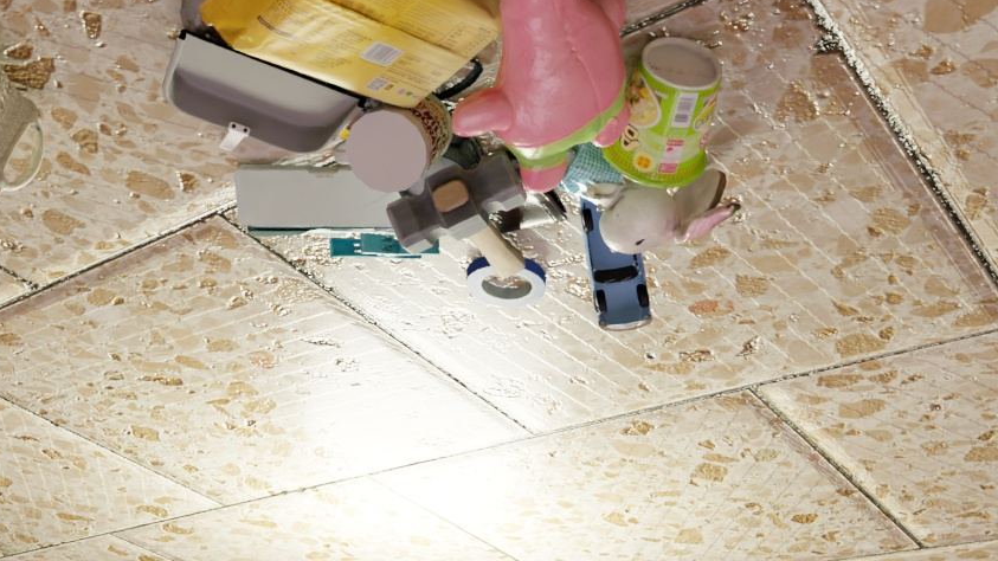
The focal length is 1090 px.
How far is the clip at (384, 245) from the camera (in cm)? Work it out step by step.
Edge pixels: (329, 245), (439, 246)
Physical size: about 11.9 cm
Size in the image = sqrt((439 - 329)^2 + (246 - 245)^2) = 110 px
Depth = focal length * physical size / size in the image = 1090 * 11.9 / 110 = 117.9 cm
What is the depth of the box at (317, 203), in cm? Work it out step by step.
Edge pixels: (236, 198), (399, 195)
Physical size: about 17.7 cm
Size in the image = sqrt((399 - 236)^2 + (198 - 195)^2) = 163 px
Depth = focal length * physical size / size in the image = 1090 * 17.7 / 163 = 118.4 cm
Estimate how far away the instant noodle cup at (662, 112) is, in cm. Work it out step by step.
Edge pixels: (696, 41), (642, 185)
Physical size: about 13.7 cm
Size in the image = sqrt((696 - 642)^2 + (185 - 41)^2) = 154 px
Depth = focal length * physical size / size in the image = 1090 * 13.7 / 154 = 97.0 cm
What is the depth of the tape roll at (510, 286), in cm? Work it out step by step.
Edge pixels: (466, 281), (545, 284)
Physical size: about 9.3 cm
Size in the image = sqrt((545 - 466)^2 + (284 - 281)^2) = 79 px
Depth = focal length * physical size / size in the image = 1090 * 9.3 / 79 = 128.3 cm
